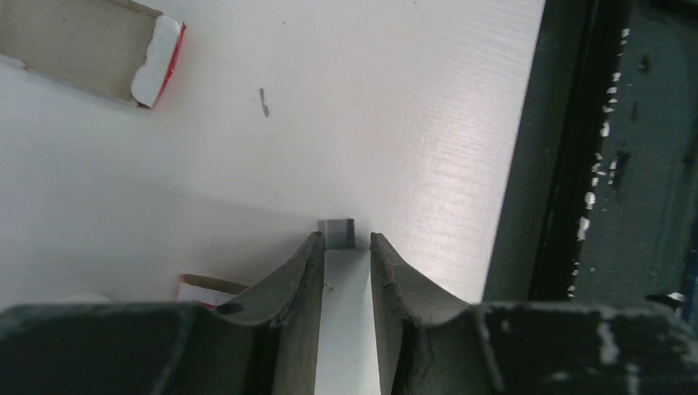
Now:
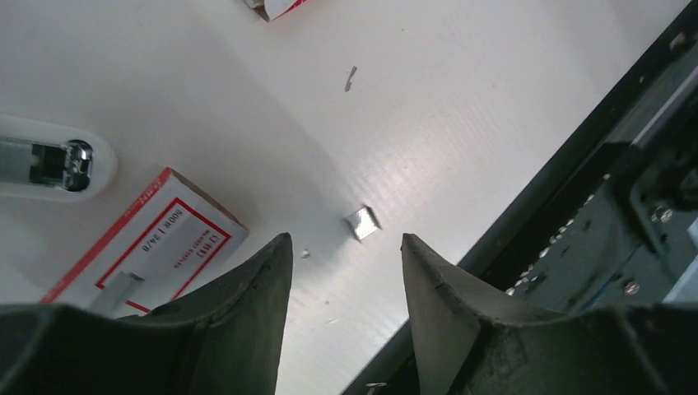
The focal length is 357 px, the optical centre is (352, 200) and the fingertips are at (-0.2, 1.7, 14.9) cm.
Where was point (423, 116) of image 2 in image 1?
[359, 88]
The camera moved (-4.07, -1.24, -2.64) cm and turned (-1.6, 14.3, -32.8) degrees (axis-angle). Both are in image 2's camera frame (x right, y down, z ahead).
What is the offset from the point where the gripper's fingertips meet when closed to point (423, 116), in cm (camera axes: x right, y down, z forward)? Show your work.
Same point in image 1: (359, 88)
Lens distortion: small
Without the rotation = (359, 88) rotated by (1.6, -14.3, 32.8) degrees = (337, 74)
Shift in x = 337 - 423 = -86 px
Pixels from centre = 337 - 352 = -15 px
Depth = (focal length * move right - pixels from centre * move ahead) / shift = (357 * (-4.07) - (-15) * (-2.64)) / (-86) = (-1452.99 - 39.6) / (-86) = -1492.59 / (-86) = 17.4 cm
Right of the camera = (x - centre x) * depth / focal length = (423 - 352) * 17.4 / 357 = 3.5 cm
Down from the camera = (y - centre y) * depth / focal length = (116 - 200) * 17.4 / 357 = -4.1 cm
Offset = (right, down, depth) - fingertips = (3.5, -4.1, 17.4) - (-0.2, 1.7, 14.9) = (3.7, -5.8, 2.5) cm
Between the fingers? no
